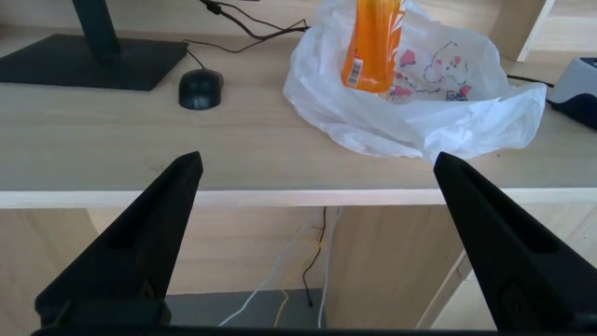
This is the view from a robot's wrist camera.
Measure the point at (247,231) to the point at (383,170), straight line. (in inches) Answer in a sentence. distance from the point at (247,231) to the point at (383,170) is roughly 29.9 in
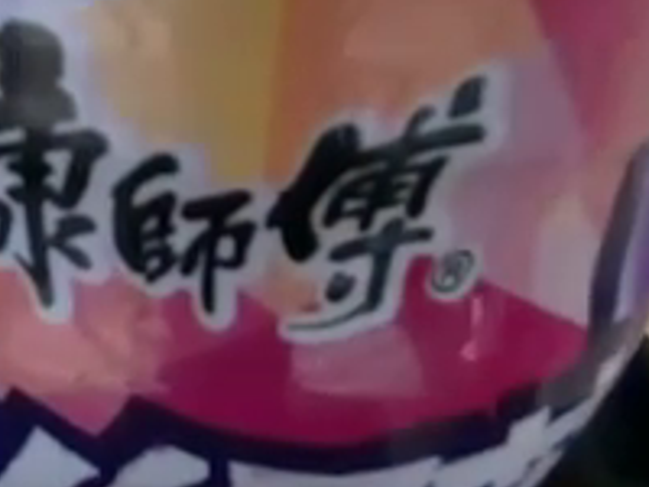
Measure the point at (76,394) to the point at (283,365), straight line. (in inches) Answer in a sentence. distance from the point at (76,394) to the point at (283,365) is roughly 0.5 in
